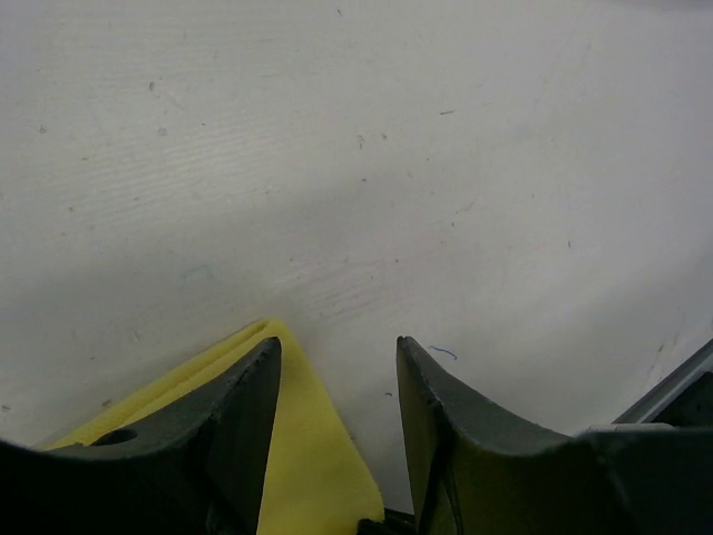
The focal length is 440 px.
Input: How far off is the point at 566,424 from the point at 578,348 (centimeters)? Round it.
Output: about 6 centimeters
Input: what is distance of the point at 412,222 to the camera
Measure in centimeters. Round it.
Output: about 25 centimeters
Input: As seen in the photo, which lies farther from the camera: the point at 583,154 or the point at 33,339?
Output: the point at 583,154
